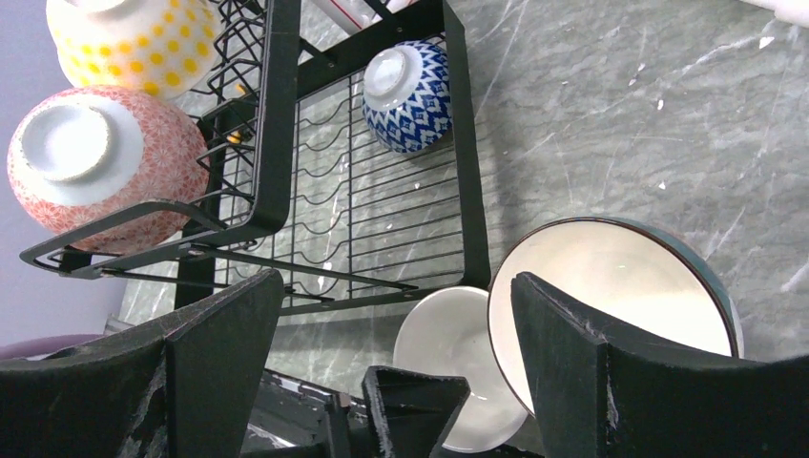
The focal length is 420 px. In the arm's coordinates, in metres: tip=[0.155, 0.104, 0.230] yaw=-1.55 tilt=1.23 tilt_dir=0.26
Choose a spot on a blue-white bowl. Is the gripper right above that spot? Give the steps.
Blue-white bowl: at (405, 95)
Where the gripper would land: (568, 317)
Gap right in the image ≈ -0.104 m
Gap up in the image ≈ 0.198 m
Image right, in the arm's axes = (cos(yaw), sin(yaw)) = (cos(-1.55), sin(-1.55)) = (0.021, -1.000)
Image up, in the arm's axes = (-sin(yaw), cos(yaw)) = (1.000, 0.021)
Move = gap right × image right + gap up × image up = -0.104 × (0.021, -1.000) + 0.198 × (1.000, 0.021) = (0.196, 0.108) m
New position = tip + move = (0.155, 0.104) + (0.196, 0.108) = (0.351, 0.212) m
Length of the move = √(0.196² + 0.108²) = 0.224 m
Lined up (within 0.02 m)? 0.224 ≥ 0.02, so no
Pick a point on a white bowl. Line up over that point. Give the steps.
White bowl: at (442, 347)
Where the gripper would land: (568, 317)
Gap right in the image ≈ -0.107 m
Gap up in the image ≈ -0.023 m
Image right, in the arm's axes = (cos(yaw), sin(yaw)) = (cos(-1.55), sin(-1.55)) = (0.021, -1.000)
Image up, in the arm's axes = (-sin(yaw), cos(yaw)) = (1.000, 0.021)
Move = gap right × image right + gap up × image up = -0.107 × (0.021, -1.000) + (-0.023) × (1.000, 0.021) = (-0.025, 0.107) m
New position = tip + move = (0.155, 0.104) + (-0.025, 0.107) = (0.130, 0.211) m
Length of the move = √((-0.025)² + 0.107²) = 0.110 m
Lined up before moving (within 0.02 m)? 0.110 ≥ 0.02, so no
